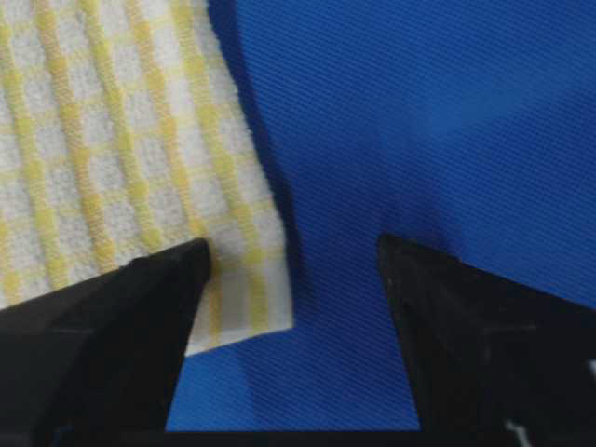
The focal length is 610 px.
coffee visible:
no
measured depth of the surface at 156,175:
14.8 cm
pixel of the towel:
103,157
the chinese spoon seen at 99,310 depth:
not visible
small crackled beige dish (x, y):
no small crackled beige dish in this image
